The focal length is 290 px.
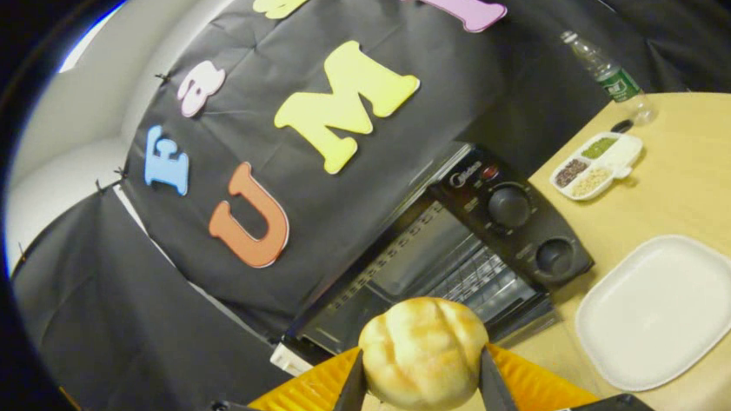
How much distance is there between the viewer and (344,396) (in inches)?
3.34

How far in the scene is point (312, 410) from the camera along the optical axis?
7.4 cm

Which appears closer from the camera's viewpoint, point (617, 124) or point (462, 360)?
point (462, 360)

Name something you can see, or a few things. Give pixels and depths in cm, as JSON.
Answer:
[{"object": "bread roll", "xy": [422, 352], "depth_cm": 11.3}, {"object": "bottle", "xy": [605, 73], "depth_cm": 26.5}]

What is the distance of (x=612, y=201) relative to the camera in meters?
0.260

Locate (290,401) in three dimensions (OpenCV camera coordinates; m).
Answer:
(-0.034, 0.082, 0.080)

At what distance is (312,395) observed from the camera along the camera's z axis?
0.085m

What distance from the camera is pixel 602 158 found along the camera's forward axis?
1.041 feet

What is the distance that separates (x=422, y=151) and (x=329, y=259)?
17.00 inches

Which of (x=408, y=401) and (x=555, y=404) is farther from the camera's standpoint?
(x=408, y=401)

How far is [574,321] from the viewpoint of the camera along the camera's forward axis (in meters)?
0.190

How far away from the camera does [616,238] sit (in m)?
0.215

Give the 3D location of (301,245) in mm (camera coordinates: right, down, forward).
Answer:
(-196, 131, 819)

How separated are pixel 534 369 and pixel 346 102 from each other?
28.83 inches

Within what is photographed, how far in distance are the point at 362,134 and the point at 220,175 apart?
19.78 inches

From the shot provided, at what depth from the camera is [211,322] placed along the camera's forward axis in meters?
0.750

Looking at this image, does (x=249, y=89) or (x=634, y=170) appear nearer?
(x=634, y=170)

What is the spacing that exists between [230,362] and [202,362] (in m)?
0.145
